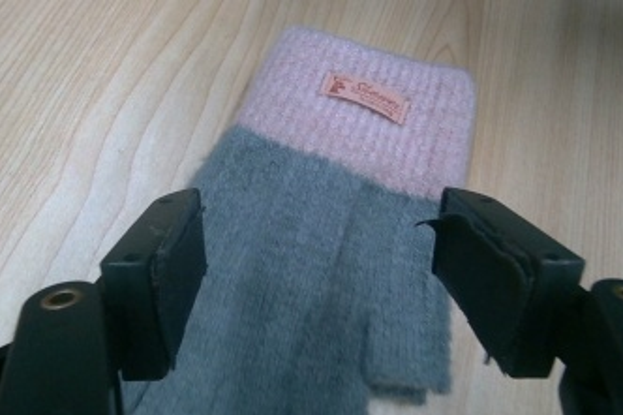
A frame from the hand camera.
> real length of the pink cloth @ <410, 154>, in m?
0.081
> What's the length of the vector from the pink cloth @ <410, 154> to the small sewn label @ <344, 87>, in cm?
3.3
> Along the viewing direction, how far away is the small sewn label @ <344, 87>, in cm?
14.4
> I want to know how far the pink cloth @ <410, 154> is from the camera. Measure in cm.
14.3
